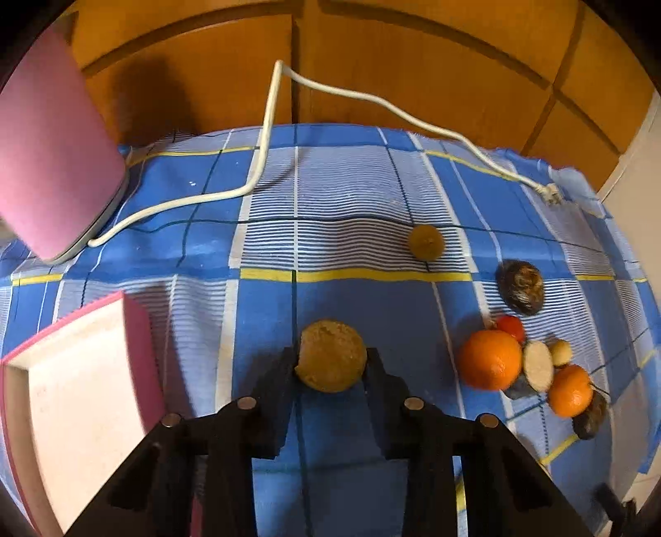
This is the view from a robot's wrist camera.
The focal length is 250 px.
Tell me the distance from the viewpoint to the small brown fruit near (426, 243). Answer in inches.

6.2 inches

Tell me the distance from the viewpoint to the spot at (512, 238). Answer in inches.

7.7 inches

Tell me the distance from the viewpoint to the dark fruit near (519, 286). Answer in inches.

5.8 inches

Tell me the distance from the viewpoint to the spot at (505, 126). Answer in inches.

10.3 inches

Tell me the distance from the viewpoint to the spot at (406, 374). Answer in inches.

5.1 inches

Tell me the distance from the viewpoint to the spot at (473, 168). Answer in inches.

9.6 inches

